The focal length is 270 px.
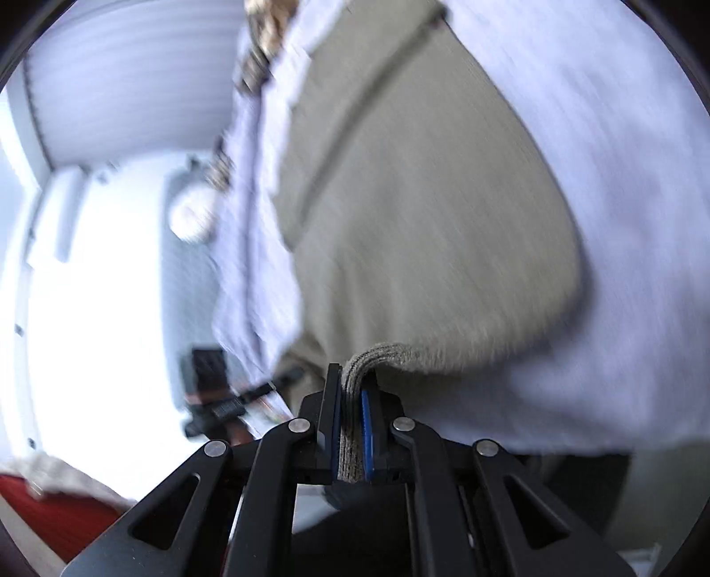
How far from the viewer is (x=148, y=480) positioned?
1.022 m

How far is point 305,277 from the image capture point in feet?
1.190

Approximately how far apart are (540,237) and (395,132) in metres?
0.132

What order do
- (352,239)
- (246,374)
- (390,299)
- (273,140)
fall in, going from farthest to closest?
(246,374) → (273,140) → (352,239) → (390,299)

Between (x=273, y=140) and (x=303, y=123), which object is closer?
(x=303, y=123)

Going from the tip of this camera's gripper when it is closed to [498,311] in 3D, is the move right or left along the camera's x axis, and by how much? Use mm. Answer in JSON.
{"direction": "right", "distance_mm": 69}

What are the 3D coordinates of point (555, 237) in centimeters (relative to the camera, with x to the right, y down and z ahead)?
(8.4, -2.6, 8.5)

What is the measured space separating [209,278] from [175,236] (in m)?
0.392

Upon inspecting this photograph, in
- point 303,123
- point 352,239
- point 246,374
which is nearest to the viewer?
point 352,239

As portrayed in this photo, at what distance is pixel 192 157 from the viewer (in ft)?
5.896

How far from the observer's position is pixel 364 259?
223mm

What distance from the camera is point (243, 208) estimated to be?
2.364 feet

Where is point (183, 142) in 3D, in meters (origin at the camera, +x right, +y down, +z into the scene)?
(-1.401, -1.362, 1.718)

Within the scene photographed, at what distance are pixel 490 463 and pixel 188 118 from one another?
2429mm

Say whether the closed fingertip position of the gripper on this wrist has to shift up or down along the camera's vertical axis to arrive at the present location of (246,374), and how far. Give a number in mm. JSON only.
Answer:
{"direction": "down", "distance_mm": 232}

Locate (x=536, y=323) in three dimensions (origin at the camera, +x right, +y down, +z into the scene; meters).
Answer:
(0.079, 0.009, 0.095)

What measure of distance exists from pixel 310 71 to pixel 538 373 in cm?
45.9

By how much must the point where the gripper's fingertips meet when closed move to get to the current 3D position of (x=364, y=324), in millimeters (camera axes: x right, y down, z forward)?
(13, -18, 103)

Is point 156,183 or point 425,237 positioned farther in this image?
point 156,183

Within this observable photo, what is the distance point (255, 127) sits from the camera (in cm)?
64.5

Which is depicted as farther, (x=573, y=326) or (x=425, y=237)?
(x=425, y=237)

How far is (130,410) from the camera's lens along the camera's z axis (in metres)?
1.131

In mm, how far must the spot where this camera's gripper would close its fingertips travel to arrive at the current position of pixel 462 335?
62

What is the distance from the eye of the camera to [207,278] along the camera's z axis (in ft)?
4.545

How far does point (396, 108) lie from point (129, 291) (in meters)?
1.867

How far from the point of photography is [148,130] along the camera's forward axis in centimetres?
142.0

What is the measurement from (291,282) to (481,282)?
1.343 ft
